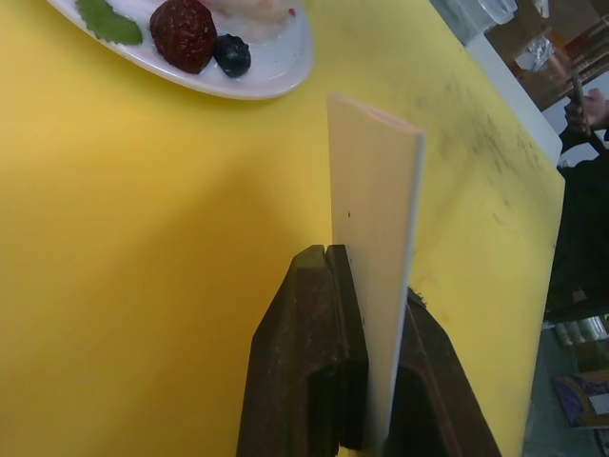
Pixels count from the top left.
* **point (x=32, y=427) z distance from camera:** 7.4 cm.
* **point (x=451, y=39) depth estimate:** 36.7 cm.
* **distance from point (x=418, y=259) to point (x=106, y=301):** 13.0 cm.
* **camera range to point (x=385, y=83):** 23.4 cm.
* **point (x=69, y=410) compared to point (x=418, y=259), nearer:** Point (x=69, y=410).
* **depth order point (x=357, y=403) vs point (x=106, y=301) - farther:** Point (x=106, y=301).
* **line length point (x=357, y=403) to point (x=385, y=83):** 21.4 cm.
